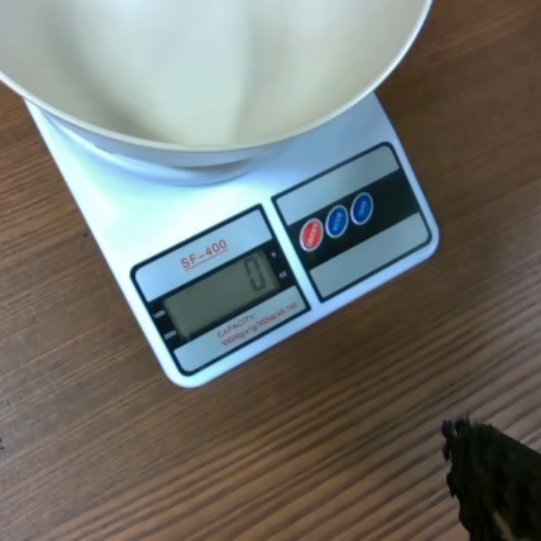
Along the gripper's forward direction, how far do the fingertips have left to the grey display? -> 129 millimeters
distance left right from fingers to the grey display? -> right by 5 millimeters
